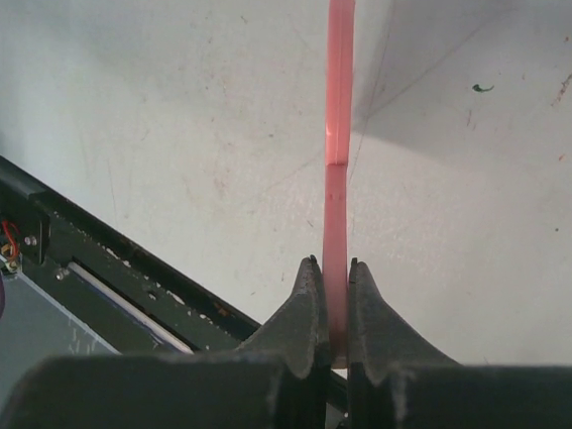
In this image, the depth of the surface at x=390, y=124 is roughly 11.5 inches.
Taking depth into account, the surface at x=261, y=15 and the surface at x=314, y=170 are 4.8 inches apart.
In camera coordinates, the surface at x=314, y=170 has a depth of 13.1 inches.
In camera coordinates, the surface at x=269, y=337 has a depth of 3.3 inches.
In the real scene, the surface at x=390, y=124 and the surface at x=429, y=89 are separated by 1.4 inches, point to point.
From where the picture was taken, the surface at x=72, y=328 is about 22.8 inches away.
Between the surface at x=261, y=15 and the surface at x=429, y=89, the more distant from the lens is the surface at x=261, y=15.
